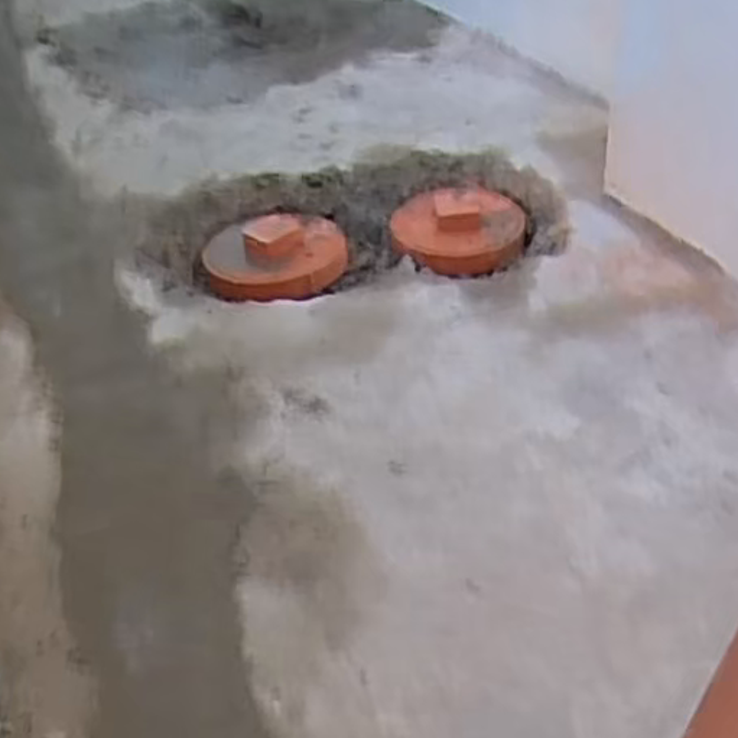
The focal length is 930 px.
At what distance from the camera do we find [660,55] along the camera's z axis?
4.576 ft

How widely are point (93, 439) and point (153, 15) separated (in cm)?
131.7

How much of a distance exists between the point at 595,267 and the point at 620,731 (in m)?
0.556

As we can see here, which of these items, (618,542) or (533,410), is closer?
(618,542)

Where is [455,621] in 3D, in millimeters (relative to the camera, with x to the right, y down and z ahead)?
(63, 181, 673)

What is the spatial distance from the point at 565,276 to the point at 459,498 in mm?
342

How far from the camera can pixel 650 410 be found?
0.830m

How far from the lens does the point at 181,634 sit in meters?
0.703

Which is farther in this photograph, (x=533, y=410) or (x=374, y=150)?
(x=374, y=150)

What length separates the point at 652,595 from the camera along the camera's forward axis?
2.206 ft

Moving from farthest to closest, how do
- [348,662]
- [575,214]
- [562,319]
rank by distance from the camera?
[575,214] > [562,319] > [348,662]

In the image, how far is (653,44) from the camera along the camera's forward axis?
4.528 ft

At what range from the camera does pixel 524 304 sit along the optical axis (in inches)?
37.78

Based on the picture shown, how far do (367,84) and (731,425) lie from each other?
2.880 ft

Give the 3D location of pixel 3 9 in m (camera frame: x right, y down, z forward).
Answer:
(-0.756, -0.753, 2.017)

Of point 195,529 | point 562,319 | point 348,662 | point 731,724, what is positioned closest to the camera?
point 731,724

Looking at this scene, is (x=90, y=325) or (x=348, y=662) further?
(x=90, y=325)

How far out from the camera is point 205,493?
0.809m

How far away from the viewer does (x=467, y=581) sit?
2.287ft

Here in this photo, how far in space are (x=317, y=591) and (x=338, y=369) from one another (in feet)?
0.876

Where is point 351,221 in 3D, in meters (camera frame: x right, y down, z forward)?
(-0.021, -0.194, 1.231)

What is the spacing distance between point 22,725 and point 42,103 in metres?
1.109

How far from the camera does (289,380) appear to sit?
91.2cm
